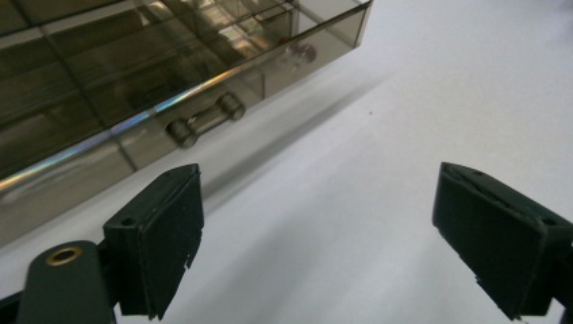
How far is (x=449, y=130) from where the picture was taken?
7.61 inches

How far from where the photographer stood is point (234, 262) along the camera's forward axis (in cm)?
14.1

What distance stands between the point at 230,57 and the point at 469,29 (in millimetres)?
219

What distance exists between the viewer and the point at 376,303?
0.132 metres

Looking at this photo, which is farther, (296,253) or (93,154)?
(296,253)

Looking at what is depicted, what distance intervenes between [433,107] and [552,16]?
7.74 inches

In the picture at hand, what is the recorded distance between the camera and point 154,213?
2.66 inches

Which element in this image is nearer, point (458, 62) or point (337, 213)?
point (337, 213)

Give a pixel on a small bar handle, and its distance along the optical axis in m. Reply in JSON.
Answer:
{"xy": [206, 120], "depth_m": 0.128}

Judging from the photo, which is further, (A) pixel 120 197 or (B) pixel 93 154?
(A) pixel 120 197

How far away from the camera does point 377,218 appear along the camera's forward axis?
156mm

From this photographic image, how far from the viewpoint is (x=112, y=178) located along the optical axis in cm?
12.3

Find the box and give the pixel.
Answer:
(102,81)

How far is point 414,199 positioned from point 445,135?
57 mm

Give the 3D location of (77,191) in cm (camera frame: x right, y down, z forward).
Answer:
(-8.3, 1.1, 11.6)

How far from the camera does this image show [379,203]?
0.161m

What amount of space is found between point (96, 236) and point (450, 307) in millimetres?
172

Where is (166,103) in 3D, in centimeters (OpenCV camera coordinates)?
(-4.8, -2.3, 11.6)

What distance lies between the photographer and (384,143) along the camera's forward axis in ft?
0.609
